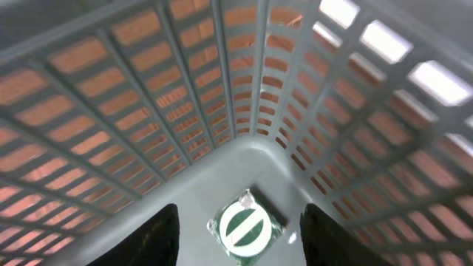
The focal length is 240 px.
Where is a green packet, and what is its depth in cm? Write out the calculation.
Location: (245, 228)
Edge pixels: (224, 207), (266, 251)
Size in pixels = √((266 − 224)² + (251 − 207)²) = 61 px
Real size ≈ 6.7 cm
Distance = focal length × real size ÷ size in pixels = 240 × 6.7 ÷ 61 = 26.4 cm
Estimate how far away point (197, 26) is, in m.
0.165
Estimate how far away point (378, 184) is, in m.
0.198
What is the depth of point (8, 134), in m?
0.140
